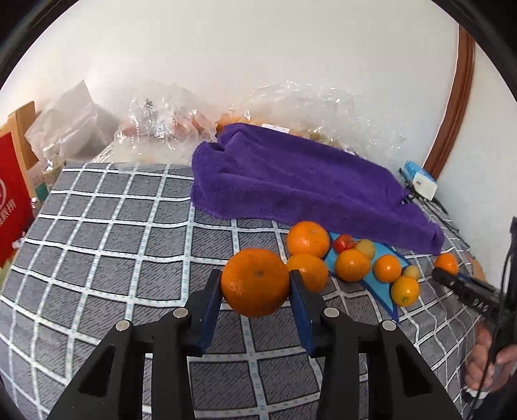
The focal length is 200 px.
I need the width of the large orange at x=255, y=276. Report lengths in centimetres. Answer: 3.7
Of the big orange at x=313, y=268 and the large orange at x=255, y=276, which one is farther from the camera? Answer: big orange
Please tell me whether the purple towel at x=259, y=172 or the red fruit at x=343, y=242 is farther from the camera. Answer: purple towel
